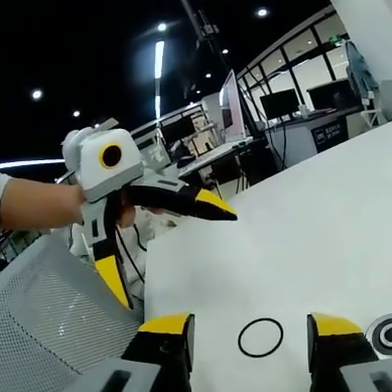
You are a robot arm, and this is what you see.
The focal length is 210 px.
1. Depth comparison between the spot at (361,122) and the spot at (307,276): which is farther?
the spot at (361,122)
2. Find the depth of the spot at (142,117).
around 490.1 centimeters
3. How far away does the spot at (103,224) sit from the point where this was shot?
around 19.7 centimeters
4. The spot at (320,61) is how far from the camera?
around 262.6 centimeters
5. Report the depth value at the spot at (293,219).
around 31.5 centimeters
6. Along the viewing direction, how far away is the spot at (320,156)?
around 55.3 centimeters
